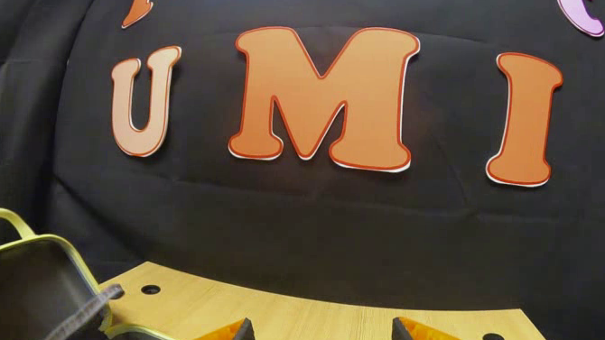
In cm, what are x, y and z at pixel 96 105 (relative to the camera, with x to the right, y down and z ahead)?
(-63.1, -23.8, 69.8)

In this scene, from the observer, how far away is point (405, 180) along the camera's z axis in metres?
0.49

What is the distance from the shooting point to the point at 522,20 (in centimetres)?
37.6

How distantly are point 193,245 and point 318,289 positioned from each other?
325 millimetres

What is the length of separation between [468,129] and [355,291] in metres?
0.45

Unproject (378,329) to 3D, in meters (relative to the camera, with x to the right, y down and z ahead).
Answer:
(0.155, 0.373, 0.497)

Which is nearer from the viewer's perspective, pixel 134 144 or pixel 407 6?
pixel 407 6

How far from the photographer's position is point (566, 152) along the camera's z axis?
0.39 meters

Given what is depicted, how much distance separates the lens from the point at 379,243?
53.2 cm

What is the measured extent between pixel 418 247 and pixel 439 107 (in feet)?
1.00

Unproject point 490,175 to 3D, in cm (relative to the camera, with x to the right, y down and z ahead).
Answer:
(34.2, 0.4, 44.8)

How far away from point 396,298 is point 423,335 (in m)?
0.52

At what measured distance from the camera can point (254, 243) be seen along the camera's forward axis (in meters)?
0.61

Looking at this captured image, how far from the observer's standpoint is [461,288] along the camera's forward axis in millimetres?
505

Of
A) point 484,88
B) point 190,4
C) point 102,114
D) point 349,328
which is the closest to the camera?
point 484,88

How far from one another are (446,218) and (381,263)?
0.17 meters

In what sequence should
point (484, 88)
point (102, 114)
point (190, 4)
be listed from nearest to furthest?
point (484, 88)
point (190, 4)
point (102, 114)

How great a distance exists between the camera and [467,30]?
0.42 meters

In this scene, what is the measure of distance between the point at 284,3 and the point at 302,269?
0.66m

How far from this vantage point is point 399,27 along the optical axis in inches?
18.20

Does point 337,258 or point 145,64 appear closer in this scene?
point 337,258

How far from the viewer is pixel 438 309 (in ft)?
1.75
